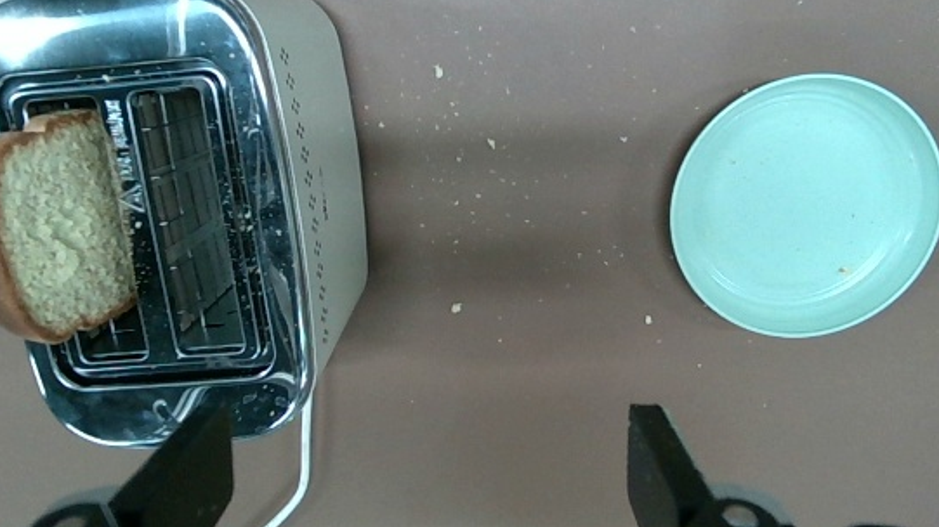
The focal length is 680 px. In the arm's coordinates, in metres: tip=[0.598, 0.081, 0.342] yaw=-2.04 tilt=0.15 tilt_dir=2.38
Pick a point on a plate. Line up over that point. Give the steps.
Plate: at (809, 205)
Where the gripper would land: (480, 141)
Offset right in the picture ≈ 0.246 m
Offset up in the picture ≈ -0.050 m
Picture right, in the arm's axes = (cos(yaw), sin(yaw)) = (cos(-2.04), sin(-2.04)) = (-0.452, -0.892)
Picture up, in the arm's axes = (-sin(yaw), cos(yaw)) = (0.892, -0.452)
Move = offset right * picture right + offset up * picture up = 0.246 * (-0.452, -0.892) + (-0.050) * (0.892, -0.452) = (-0.156, -0.197) m
New position = tip + move = (0.598, 0.081) + (-0.156, -0.197) = (0.442, -0.116) m
Distance to move = sqrt((-0.156)^2 + (-0.197)^2) = 0.251 m
Lined up to begin with (within 0.02 m)? 0.251 >= 0.02, so no
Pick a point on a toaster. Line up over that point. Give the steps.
Toaster: at (212, 78)
Where the gripper would land: (480, 141)
Offset right in the picture ≈ -0.119 m
Offset up in the picture ≈ 0.067 m
Picture right, in the arm's axes = (cos(yaw), sin(yaw)) = (cos(-2.04), sin(-2.04)) = (-0.452, -0.892)
Picture up, in the arm's axes = (-sin(yaw), cos(yaw)) = (0.892, -0.452)
Move = offset right * picture right + offset up * picture up = -0.119 * (-0.452, -0.892) + 0.067 * (0.892, -0.452) = (0.114, 0.076) m
New position = tip + move = (0.598, 0.081) + (0.114, 0.076) = (0.712, 0.157) m
Distance to move = sqrt(0.114^2 + 0.076^2) = 0.137 m
Lined up to begin with (within 0.02 m)? 0.137 >= 0.02, so no
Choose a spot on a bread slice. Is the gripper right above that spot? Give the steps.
Bread slice: at (49, 257)
Where the gripper would land: (480, 141)
Offset right in the picture ≈ -0.192 m
Offset up in the picture ≈ -0.011 m
Picture right, in the arm's axes = (cos(yaw), sin(yaw)) = (cos(-2.04), sin(-2.04)) = (-0.452, -0.892)
Picture up, in the arm's axes = (-sin(yaw), cos(yaw)) = (0.892, -0.452)
Move = offset right * picture right + offset up * picture up = -0.192 * (-0.452, -0.892) + (-0.011) * (0.892, -0.452) = (0.077, 0.176) m
New position = tip + move = (0.598, 0.081) + (0.077, 0.176) = (0.675, 0.257) m
Distance to move = sqrt(0.077^2 + 0.176^2) = 0.192 m
Lined up (within 0.02 m)? 0.192 >= 0.02, so no
